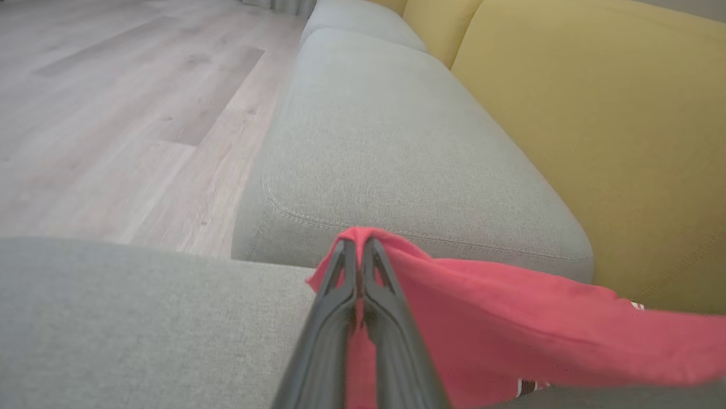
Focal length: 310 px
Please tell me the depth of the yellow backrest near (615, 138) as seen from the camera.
55.0 centimeters

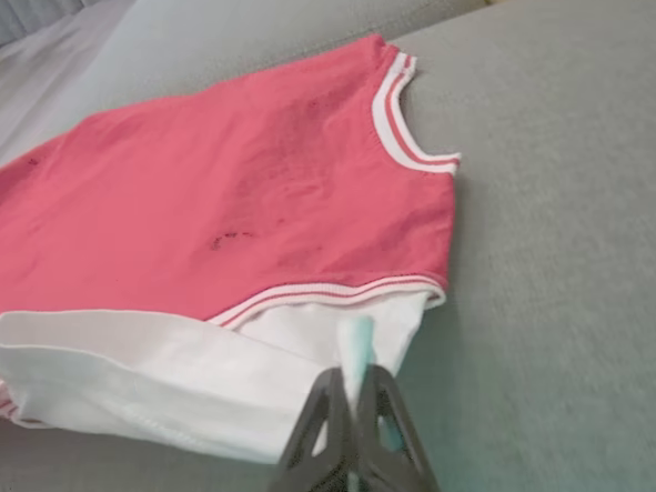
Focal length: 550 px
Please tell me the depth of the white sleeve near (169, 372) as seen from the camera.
14.5 centimeters

